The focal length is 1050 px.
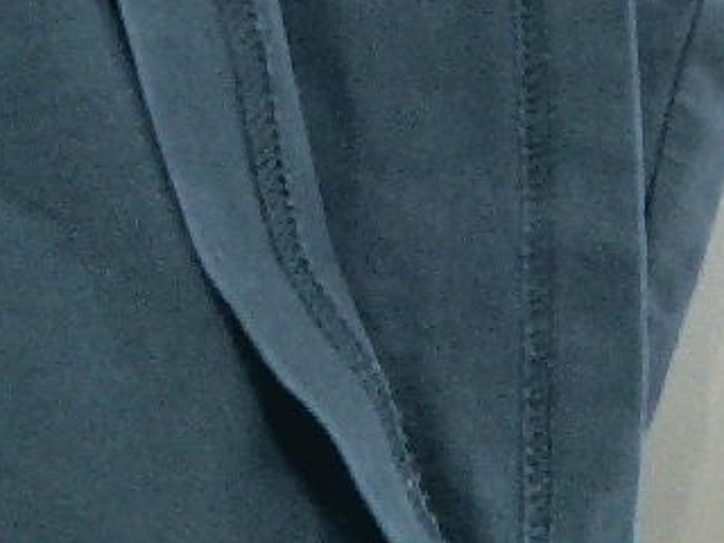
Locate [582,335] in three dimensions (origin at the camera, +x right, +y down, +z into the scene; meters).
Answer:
(0.038, 0.011, 0.179)

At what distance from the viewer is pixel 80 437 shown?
169 mm

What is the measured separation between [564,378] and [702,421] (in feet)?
0.131

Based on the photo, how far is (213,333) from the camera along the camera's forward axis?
0.176m

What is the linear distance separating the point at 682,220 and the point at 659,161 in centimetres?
1.2

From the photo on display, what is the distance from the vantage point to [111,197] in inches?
6.77

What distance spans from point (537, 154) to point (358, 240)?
0.113 ft

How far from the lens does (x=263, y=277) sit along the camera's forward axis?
6.92 inches

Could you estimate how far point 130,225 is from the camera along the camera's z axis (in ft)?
0.566

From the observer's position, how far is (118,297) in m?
0.172

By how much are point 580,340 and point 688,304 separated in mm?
26

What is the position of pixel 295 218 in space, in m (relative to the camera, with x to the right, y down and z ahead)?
(-0.011, -0.009, 0.178)

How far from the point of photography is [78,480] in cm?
16.9

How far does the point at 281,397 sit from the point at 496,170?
5.4cm

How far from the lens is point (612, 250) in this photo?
179 mm

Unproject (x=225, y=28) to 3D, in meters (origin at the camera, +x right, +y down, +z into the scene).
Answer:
(-0.023, -0.040, 0.175)

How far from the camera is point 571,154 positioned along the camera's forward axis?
18.0 centimetres
